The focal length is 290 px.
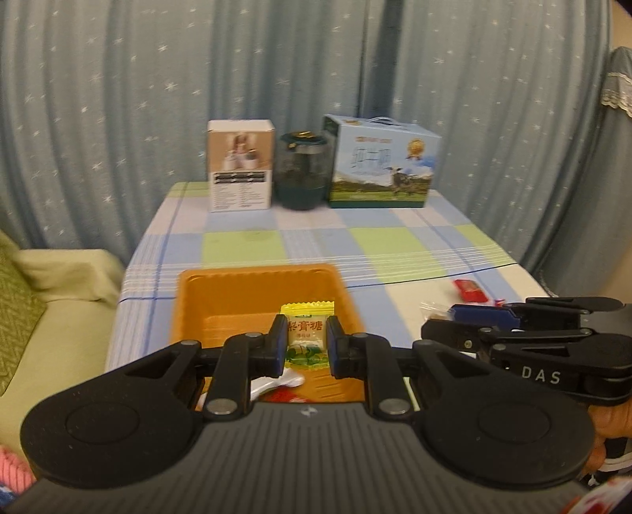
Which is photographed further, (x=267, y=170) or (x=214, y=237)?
(x=267, y=170)

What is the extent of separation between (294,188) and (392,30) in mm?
538

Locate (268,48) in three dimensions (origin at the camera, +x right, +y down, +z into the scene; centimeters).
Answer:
(-10.9, -53.9, 64.9)

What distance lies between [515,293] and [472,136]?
2.068 ft

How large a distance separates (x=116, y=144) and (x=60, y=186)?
28.9cm

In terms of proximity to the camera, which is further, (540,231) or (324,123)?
(540,231)

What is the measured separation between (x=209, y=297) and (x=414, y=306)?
0.32 metres

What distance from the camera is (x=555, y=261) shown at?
1.12 metres

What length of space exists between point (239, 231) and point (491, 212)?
1159mm

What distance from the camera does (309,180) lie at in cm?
64.2

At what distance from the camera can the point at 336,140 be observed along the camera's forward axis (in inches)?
24.05

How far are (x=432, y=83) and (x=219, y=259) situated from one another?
31.43 inches

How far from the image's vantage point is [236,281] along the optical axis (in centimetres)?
38.3

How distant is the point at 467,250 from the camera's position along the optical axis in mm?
608

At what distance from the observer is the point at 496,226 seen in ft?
3.93

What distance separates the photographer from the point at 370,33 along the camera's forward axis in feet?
1.97

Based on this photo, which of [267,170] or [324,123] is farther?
[324,123]

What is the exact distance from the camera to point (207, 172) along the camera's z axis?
2.614ft

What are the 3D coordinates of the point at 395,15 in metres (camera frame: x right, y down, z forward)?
(0.237, -0.645, 0.593)

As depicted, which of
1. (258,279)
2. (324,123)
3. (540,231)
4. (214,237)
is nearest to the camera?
(258,279)

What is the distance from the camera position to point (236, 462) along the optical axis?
4.3cm

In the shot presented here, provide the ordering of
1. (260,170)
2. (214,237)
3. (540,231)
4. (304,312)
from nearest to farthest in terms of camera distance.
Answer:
(304,312)
(214,237)
(260,170)
(540,231)

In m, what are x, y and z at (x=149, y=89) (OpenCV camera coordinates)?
(-0.426, -0.431, 0.619)
